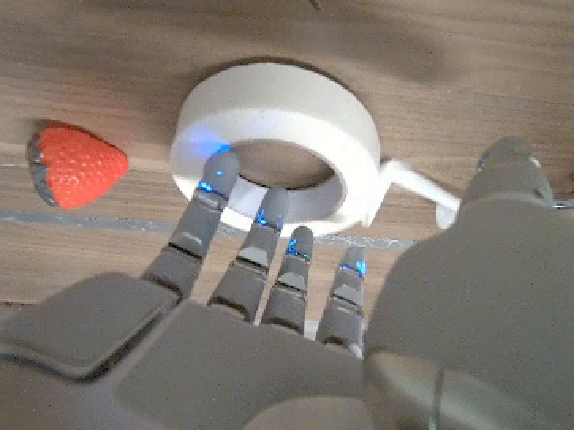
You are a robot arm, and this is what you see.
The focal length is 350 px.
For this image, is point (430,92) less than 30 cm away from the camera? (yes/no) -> Yes
